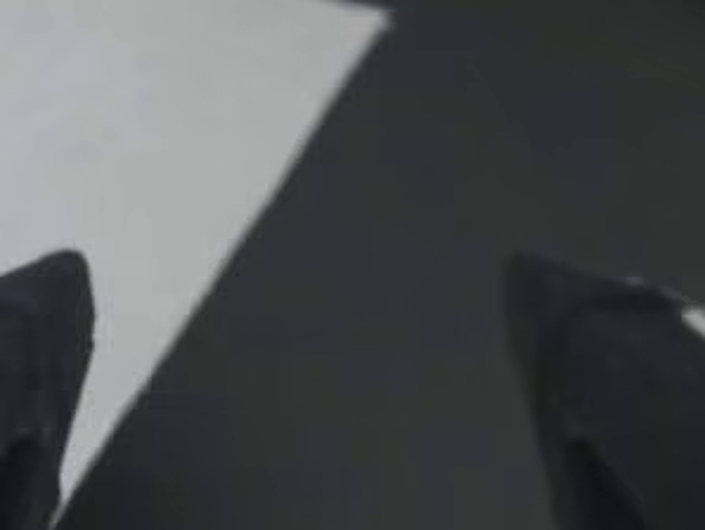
<question>Along the viewing direction, how far away is the spot at pixel (500, 495)? Roughly is fine.</question>
<answer>From the lens, the spot at pixel (500, 495) is about 268 mm away.</answer>
<question>Is the spot at pixel (147, 221) in excess of 400 mm from the lens? Answer yes or no.</question>
<answer>no</answer>
<question>Farther one, the spot at pixel (632, 164) or the spot at pixel (17, 188)?</question>
<answer>Between the spot at pixel (632, 164) and the spot at pixel (17, 188), the greater distance from the camera belongs to the spot at pixel (632, 164).</answer>
<question>Straight-line distance, the spot at pixel (91, 453) to the spot at pixel (632, 164)? Roughly is fine.</question>
<answer>Measured point to point, the spot at pixel (91, 453) and the spot at pixel (632, 164) are 120 mm apart.</answer>
<question>distance camera the spot at pixel (526, 507)
Roughly is fine.</question>
<answer>Judging by eye, the spot at pixel (526, 507) is 269 mm from the camera.</answer>
